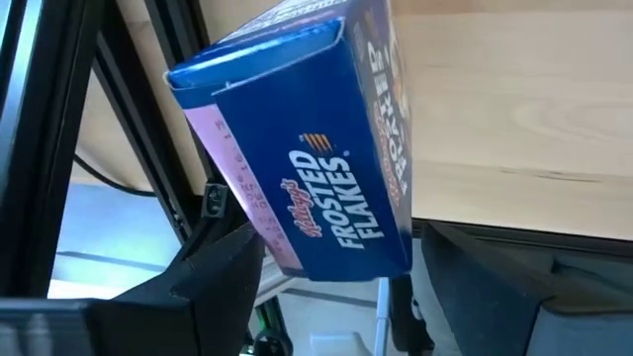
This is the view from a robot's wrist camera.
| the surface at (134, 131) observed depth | 245 mm. |
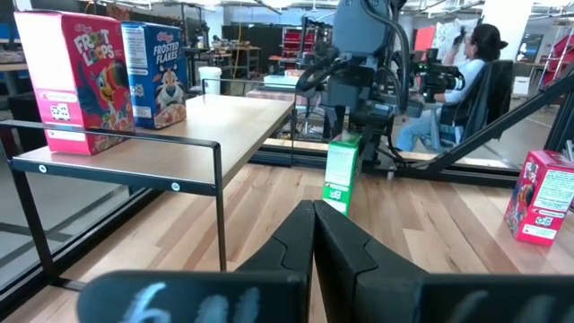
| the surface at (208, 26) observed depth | 4453 mm. |
